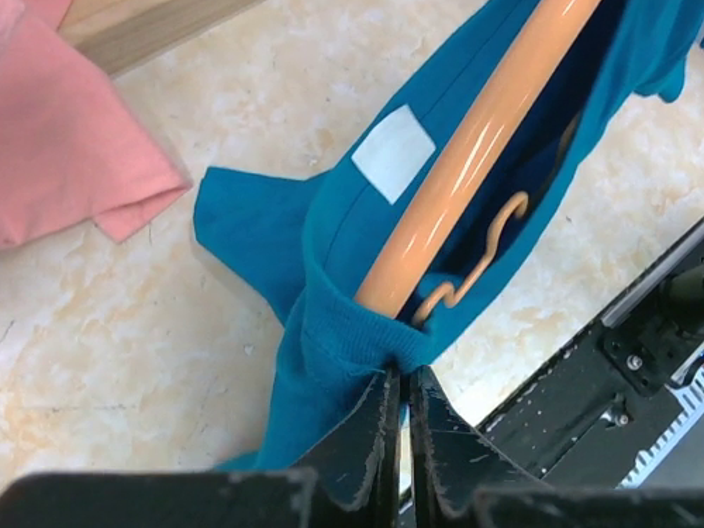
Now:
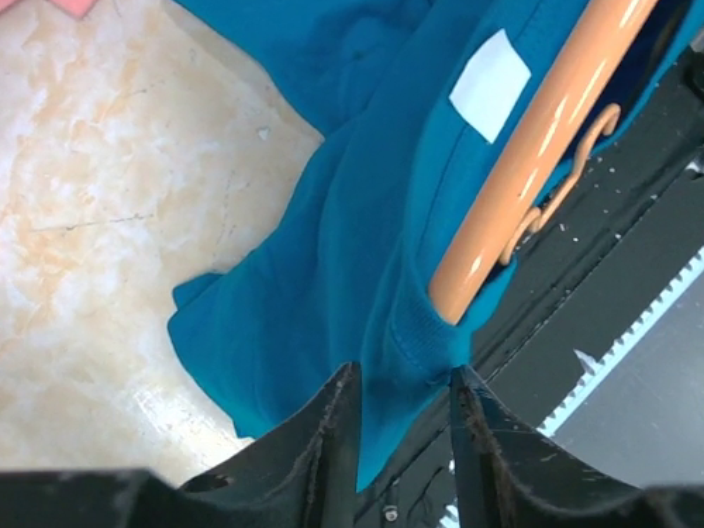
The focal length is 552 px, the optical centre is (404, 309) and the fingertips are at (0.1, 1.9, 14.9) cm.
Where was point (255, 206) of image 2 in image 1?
[230, 409]
